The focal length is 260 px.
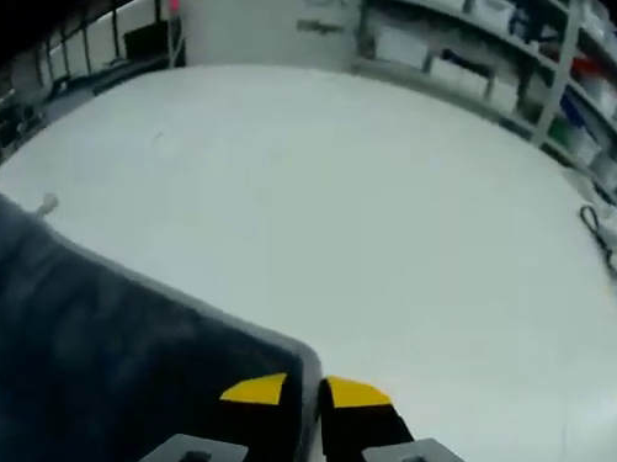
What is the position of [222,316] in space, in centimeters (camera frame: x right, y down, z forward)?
(-4.9, 4.7, 13.5)

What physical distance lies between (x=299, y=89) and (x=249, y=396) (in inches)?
21.54

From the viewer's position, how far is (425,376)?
0.123 meters

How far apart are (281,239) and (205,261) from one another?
0.185 ft

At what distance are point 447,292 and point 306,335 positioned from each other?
107 mm

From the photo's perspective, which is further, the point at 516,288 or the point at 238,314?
the point at 516,288

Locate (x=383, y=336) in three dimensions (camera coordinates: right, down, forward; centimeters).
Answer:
(4.5, 6.1, 14.0)

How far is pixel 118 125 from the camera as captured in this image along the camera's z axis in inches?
14.14

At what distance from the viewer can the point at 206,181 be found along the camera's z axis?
0.231 m

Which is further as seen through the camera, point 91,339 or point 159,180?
point 159,180

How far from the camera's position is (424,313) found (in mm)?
152

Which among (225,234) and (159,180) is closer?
(225,234)

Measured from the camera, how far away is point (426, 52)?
1479 millimetres

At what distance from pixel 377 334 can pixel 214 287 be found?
0.104 metres

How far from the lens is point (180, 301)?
13.8cm

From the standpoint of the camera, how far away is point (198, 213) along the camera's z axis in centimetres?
19.9

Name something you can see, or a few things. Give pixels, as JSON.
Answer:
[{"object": "towel", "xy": [72, 345]}]

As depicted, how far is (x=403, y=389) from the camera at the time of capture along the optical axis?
0.117 m
